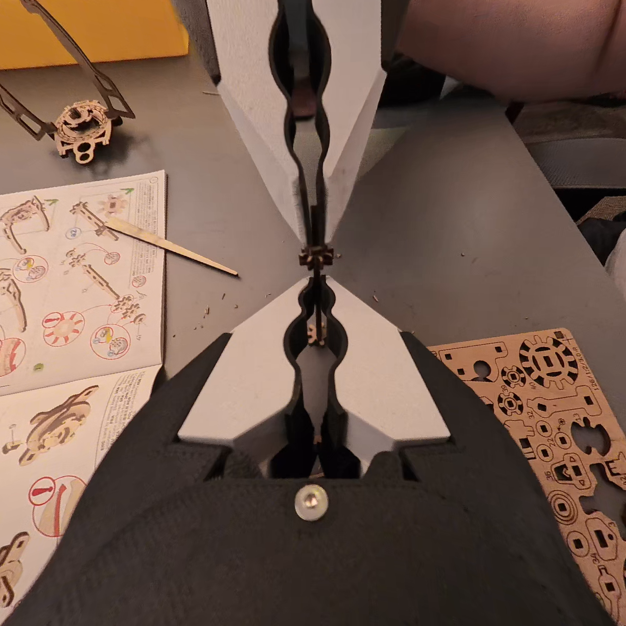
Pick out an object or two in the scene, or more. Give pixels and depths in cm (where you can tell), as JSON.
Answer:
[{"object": "instruction booklet", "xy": [73, 296], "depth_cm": 18.1}, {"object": "punched-out wooden sheet", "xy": [586, 442], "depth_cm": 14.2}, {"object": "grey table", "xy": [440, 222], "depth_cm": 19.9}, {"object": "thin wooden strip", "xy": [320, 329]}, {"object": "dark toothed gear", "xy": [315, 256], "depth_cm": 11.6}]

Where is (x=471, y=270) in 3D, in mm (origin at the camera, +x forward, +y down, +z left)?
(184, -29, -105)

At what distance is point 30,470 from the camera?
0.130 meters

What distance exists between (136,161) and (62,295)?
0.394ft

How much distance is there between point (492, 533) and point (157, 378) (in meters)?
0.163

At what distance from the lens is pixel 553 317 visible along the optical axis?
16.9 cm

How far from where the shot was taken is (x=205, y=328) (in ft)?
0.564

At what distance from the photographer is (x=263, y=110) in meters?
0.100

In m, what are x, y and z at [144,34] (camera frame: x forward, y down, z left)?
(0.264, -0.263, 0.158)

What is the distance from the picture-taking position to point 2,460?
133 millimetres

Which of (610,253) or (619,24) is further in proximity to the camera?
(610,253)

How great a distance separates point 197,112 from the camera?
25.0cm

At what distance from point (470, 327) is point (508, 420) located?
0.052m

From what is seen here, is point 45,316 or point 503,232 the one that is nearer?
point 45,316

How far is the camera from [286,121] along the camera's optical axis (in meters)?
0.101

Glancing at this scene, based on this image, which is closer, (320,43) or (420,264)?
(320,43)

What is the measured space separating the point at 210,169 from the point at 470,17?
8.73 inches

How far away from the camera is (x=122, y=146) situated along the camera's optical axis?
234mm
